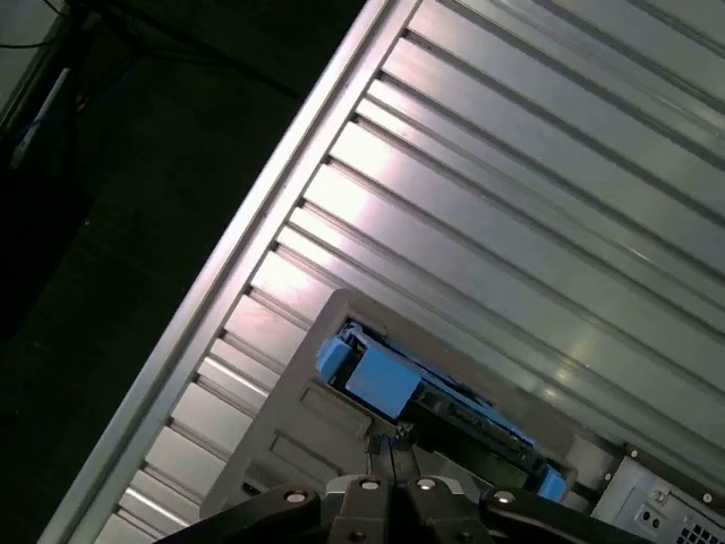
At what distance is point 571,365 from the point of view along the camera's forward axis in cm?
34.7

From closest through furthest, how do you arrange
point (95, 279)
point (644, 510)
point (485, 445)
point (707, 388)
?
point (485, 445) < point (644, 510) < point (707, 388) < point (95, 279)

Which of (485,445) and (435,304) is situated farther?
(435,304)

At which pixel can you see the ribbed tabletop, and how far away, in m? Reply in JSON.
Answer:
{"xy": [510, 170], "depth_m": 0.350}

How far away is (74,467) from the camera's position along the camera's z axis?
3.732 ft

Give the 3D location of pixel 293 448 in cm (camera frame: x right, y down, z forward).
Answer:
(-5.1, 12.6, 32.9)

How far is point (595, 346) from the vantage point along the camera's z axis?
1.137 feet

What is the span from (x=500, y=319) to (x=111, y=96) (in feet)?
4.048

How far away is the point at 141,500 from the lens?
34.2 cm

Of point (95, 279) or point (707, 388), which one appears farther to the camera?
point (95, 279)

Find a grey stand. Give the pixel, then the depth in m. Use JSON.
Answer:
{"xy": [289, 443], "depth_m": 0.329}

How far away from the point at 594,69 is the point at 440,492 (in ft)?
1.191

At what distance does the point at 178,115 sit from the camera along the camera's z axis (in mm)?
1167

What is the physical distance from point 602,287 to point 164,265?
106.4cm

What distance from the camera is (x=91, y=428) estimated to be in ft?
3.737

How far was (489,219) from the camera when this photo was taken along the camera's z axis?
0.349 metres

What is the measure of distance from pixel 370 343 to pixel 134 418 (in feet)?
0.805

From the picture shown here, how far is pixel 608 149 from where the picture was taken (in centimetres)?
34.9

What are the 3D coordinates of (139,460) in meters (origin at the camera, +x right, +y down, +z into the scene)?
(-0.173, 0.142, 0.344)

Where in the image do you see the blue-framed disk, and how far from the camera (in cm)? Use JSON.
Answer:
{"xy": [380, 380], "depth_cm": 19.1}
